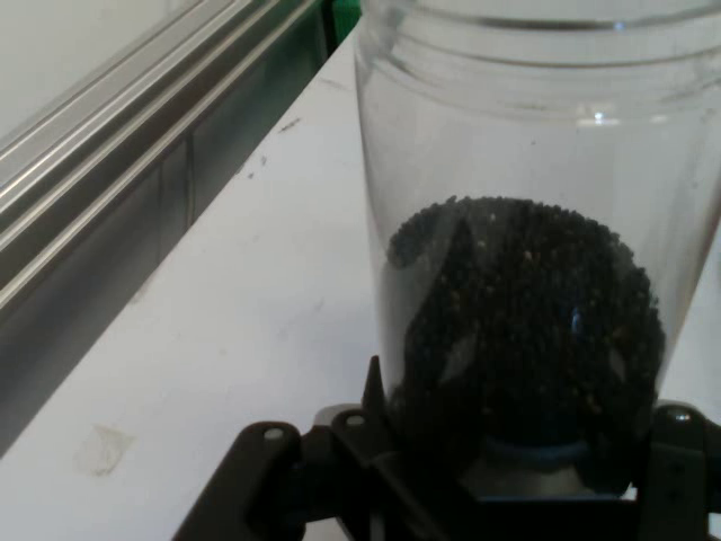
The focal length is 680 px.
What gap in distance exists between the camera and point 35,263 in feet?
1.413

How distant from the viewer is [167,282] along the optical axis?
330mm

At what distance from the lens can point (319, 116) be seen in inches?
17.09

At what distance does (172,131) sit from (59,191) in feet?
0.446

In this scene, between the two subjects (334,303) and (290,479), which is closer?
(290,479)

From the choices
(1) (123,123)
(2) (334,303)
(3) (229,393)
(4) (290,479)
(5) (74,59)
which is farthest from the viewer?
(5) (74,59)

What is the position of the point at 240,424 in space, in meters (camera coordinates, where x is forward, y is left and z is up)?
(0.265, 0.047, -0.060)

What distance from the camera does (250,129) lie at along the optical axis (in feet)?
2.662

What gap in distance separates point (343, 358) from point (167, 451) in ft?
0.252

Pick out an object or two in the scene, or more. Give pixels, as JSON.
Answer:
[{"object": "jar", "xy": [528, 282]}]

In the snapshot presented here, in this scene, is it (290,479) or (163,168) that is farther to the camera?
(163,168)

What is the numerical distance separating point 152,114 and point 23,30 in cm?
10.7

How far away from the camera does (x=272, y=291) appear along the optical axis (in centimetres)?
31.9

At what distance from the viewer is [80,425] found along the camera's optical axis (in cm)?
27.3

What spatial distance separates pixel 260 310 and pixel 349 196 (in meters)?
0.090

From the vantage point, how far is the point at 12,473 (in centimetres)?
25.9

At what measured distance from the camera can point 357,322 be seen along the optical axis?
0.976 feet

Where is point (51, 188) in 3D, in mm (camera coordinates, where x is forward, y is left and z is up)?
(441, 199, 52)
